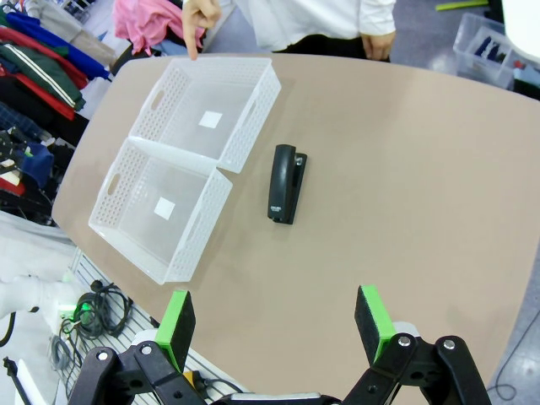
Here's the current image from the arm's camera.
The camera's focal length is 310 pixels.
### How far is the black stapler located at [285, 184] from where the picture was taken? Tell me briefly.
The depth of the black stapler located at [285, 184] is 44.7 centimetres.

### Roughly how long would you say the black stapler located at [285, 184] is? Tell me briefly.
In real life, the black stapler located at [285, 184] is about 11.4 centimetres long.

